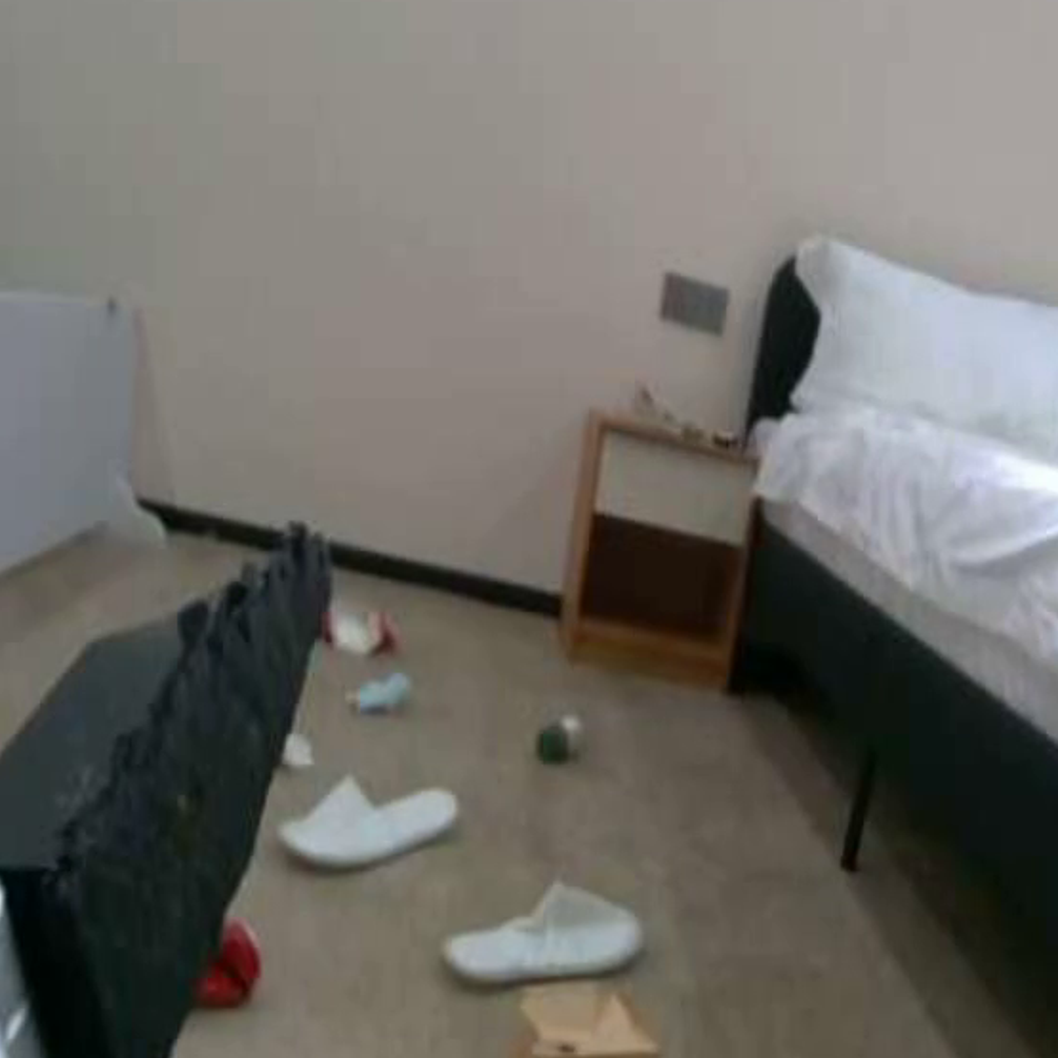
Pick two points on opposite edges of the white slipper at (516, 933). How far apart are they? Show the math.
Actual size ≈ 24.1 cm
Edges: (449, 940), (639, 923)
Size in the image = √((639 - 449)² + (940 - 923)²) = 191 px
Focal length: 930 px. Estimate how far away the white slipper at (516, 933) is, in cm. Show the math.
Distance = focal length · actual size / size in the image = 930 · 24.1 / 191 = 117.3 cm
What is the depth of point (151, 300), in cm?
227.5
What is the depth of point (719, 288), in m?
2.469
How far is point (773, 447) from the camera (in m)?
2.156
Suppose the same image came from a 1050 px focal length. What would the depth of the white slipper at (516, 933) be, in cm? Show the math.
Distance = focal length · actual size / size in the image = 1050 · 24.1 / 191 = 132.5 cm
